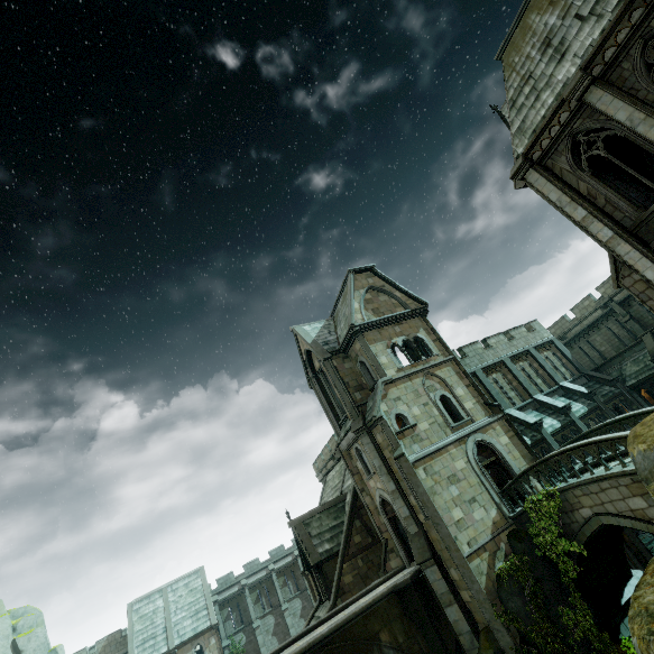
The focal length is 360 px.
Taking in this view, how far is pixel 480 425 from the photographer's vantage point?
21.3 meters

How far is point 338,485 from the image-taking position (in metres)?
33.5

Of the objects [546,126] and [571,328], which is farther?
[571,328]

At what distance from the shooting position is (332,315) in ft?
98.4

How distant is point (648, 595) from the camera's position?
15.9ft

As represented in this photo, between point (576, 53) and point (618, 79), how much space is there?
2117mm

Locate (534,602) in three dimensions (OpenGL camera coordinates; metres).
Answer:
(8.78, -11.69, -15.69)

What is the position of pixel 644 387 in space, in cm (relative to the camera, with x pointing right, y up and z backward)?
(2346, -447, -2718)

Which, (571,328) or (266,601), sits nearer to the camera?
(571,328)

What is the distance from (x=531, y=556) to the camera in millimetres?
16860

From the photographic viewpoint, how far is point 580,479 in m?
14.8

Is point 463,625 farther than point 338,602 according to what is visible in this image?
No

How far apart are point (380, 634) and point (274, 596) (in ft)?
122

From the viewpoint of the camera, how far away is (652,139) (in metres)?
12.3

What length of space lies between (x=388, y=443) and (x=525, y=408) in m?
12.2

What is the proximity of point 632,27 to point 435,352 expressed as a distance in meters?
17.3

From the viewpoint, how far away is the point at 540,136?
50.7 feet

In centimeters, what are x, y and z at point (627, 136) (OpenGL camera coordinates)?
(1115, 708, -1341)

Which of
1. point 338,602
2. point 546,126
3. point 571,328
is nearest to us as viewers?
point 546,126

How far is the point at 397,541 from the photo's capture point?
21632mm

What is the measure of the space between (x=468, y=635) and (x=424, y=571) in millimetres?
2848

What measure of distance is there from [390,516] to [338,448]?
17.5 ft

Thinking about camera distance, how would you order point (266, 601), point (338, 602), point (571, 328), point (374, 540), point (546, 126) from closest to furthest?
1. point (546, 126)
2. point (338, 602)
3. point (374, 540)
4. point (571, 328)
5. point (266, 601)
